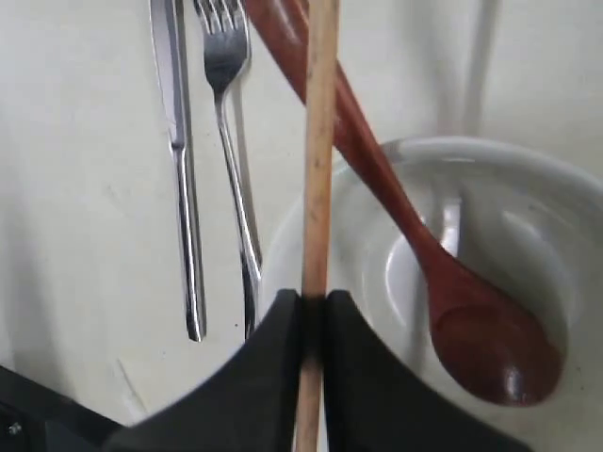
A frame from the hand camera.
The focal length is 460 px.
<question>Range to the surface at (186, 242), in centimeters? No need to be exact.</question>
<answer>25 centimetres.</answer>
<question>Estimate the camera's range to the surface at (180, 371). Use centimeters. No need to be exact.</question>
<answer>29 centimetres.</answer>
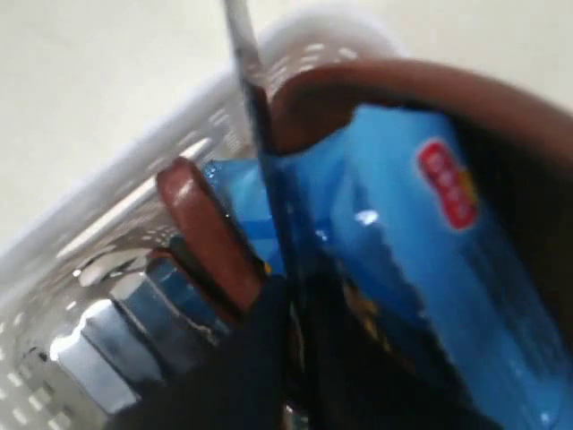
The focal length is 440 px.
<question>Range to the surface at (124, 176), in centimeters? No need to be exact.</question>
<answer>18 centimetres.</answer>
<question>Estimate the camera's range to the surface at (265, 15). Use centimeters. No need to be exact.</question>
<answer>18 centimetres.</answer>
